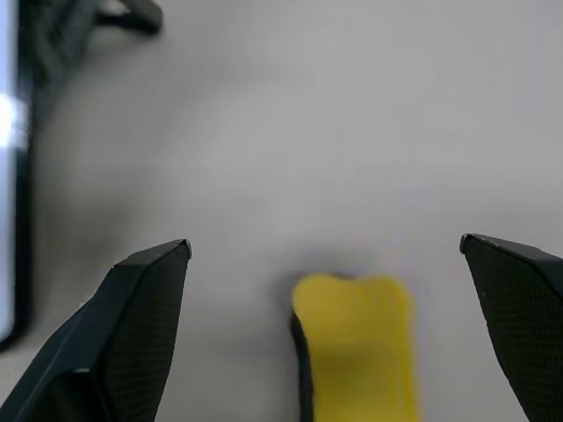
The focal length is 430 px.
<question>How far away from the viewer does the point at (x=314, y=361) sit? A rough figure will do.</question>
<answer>About 13 cm</answer>
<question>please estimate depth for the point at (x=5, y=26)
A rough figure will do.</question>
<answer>About 12 cm</answer>
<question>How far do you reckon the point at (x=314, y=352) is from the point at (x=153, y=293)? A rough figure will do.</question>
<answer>About 7 cm</answer>
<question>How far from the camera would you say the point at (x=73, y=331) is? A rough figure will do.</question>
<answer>About 6 cm</answer>
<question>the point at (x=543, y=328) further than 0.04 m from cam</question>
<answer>Yes</answer>
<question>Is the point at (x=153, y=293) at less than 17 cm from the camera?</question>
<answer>Yes</answer>
